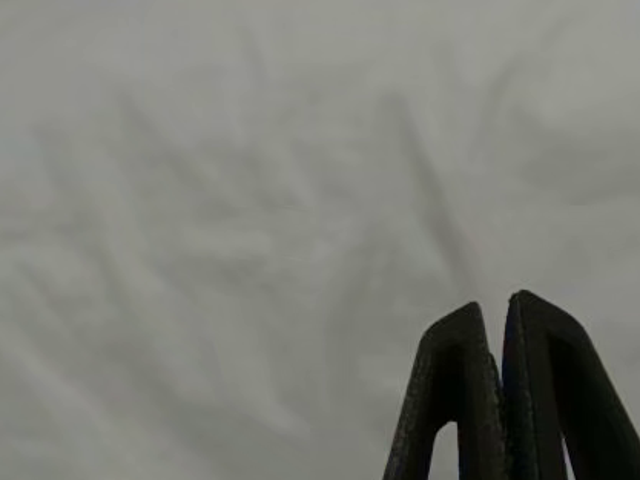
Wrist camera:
Can you tell me whether the surface at (42, 169) or the surface at (603, 109) is closer to the camera?
=> the surface at (603, 109)
What is the distance between the surface at (304, 391) and the surface at (603, 109), measured point to point? A rough figure will do.
=> 7 inches
How far away from the viewer does the surface at (158, 172) sit? A rough figure will do.
=> 19 inches
What's the z-distance of the surface at (149, 134) from the camera? A rough figure will do.
=> 20 inches
Find the real distance, not the image one, between the surface at (200, 137) and the surface at (149, 134). A rough figure will do.
=> 1 inch
Can you tell how far the surface at (200, 137) is from the camera? A rough figure will do.
=> 19 inches
Quick one: depth of the surface at (304, 391)? A rough figure will do.
=> 18 inches
Let me know the depth of the surface at (254, 450). A rough figure will do.
=> 19 inches
